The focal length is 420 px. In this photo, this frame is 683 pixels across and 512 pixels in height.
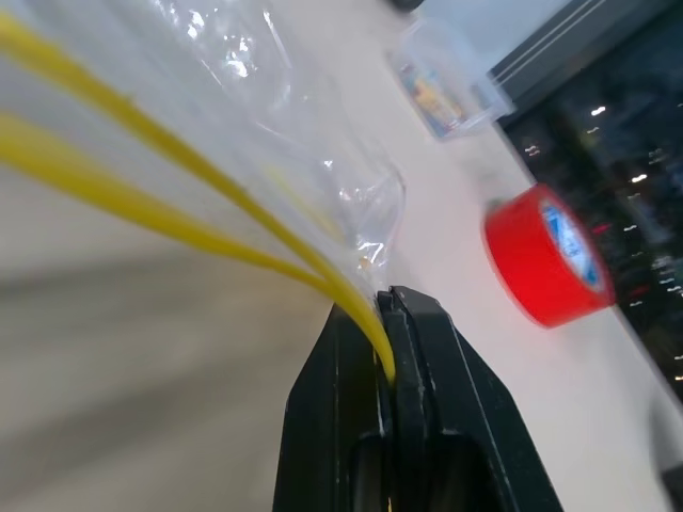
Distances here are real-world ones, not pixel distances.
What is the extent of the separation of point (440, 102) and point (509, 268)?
0.17 metres

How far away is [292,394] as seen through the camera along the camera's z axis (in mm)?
62

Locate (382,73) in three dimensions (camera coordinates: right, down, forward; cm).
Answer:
(3.8, -16.4, 36.8)

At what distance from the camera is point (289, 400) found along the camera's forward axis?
2.43 inches

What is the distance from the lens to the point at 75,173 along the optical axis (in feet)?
0.35

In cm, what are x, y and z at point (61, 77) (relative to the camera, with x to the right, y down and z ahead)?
(-5.8, -3.8, 8.6)

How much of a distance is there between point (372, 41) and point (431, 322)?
0.38 metres

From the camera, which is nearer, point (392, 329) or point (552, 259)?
point (392, 329)

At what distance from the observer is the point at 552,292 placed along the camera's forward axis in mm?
308

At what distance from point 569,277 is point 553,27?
62.0 cm

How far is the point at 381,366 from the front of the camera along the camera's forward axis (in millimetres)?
65

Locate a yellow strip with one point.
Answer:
[169,145]

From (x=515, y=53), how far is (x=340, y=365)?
842mm

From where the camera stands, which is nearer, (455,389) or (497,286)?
(455,389)

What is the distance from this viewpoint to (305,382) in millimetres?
63

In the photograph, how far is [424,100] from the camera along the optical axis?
1.249 ft

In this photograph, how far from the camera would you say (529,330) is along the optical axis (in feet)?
1.02
